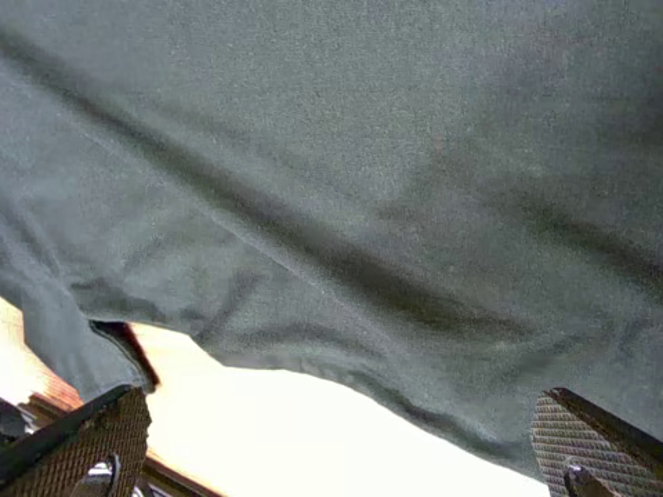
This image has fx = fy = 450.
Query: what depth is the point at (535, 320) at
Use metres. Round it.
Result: about 0.16 metres
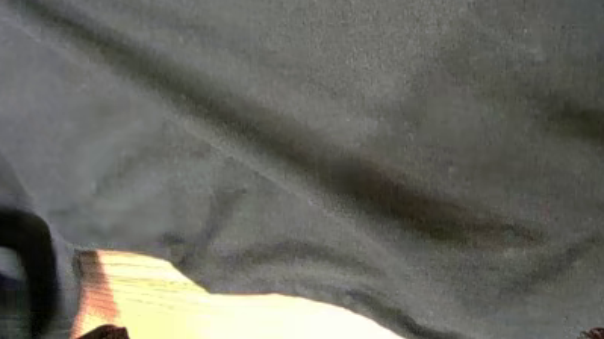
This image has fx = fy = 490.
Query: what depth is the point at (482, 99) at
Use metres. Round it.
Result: about 0.15 metres
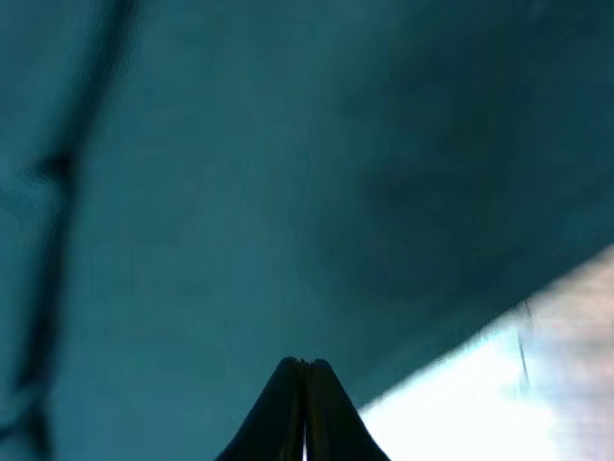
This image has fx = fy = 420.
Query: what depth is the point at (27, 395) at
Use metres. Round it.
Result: about 0.28 metres
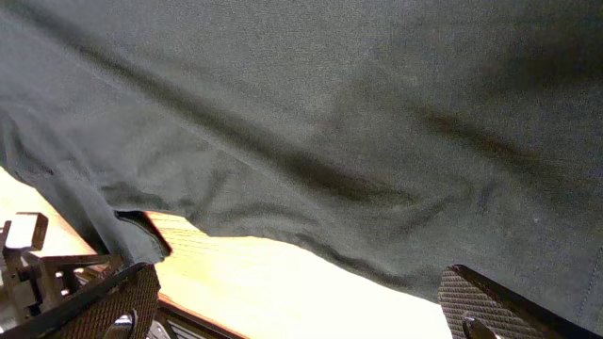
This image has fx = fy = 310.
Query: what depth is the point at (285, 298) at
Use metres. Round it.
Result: about 0.28 metres
